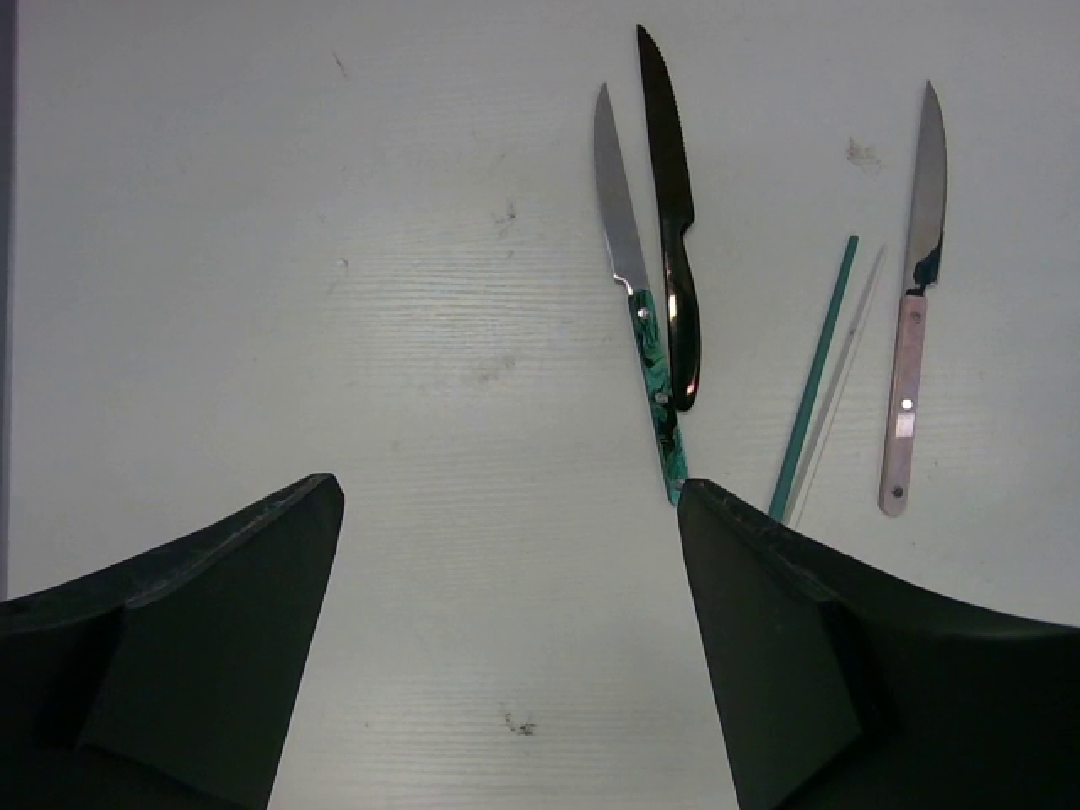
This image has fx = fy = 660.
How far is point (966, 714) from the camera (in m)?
0.054
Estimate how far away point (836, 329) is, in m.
0.348
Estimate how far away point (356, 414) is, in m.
0.356
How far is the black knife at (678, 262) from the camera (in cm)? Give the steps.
Physical size ≈ 19.9 cm
Edge pixels: (657, 46), (693, 403)
Size in the image = √((693 − 657)² + (403 − 46)²) = 359 px
Depth = focal length × physical size ÷ size in the image = 660 × 19.9 ÷ 359 = 36.6 cm
